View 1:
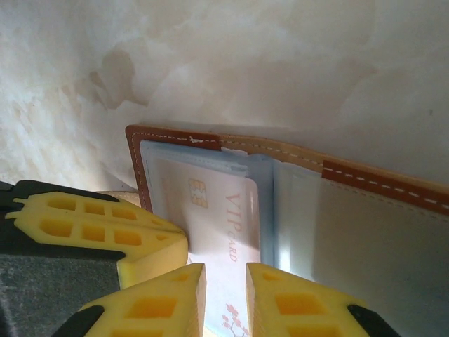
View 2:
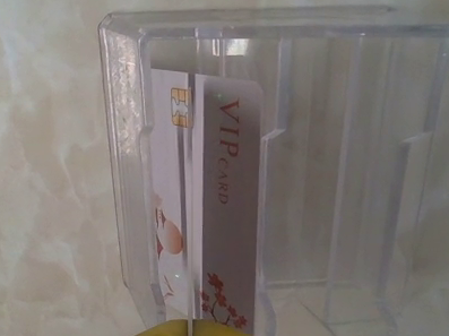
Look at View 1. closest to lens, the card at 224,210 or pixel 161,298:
pixel 161,298
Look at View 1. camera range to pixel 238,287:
4.4 inches
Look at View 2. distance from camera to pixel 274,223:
6.9 inches
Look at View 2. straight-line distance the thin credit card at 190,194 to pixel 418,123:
3.5 inches
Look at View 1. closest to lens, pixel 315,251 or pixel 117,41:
pixel 315,251
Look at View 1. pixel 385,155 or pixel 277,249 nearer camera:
pixel 385,155
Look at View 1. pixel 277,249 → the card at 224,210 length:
0.9 inches
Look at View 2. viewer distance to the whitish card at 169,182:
5.5 inches
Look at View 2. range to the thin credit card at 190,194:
5.3 inches
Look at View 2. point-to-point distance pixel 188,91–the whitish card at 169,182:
1.2 inches
